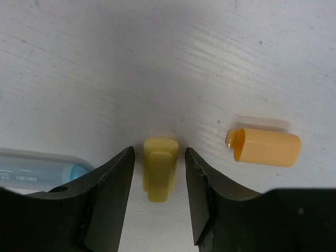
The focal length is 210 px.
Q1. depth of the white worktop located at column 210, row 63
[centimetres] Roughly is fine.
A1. approx. 13 centimetres

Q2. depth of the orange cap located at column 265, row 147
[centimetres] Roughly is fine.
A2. approx. 13 centimetres

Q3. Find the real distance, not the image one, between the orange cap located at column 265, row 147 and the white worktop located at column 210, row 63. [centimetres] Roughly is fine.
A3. approx. 6 centimetres

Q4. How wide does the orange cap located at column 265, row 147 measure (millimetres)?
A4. approx. 24 millimetres

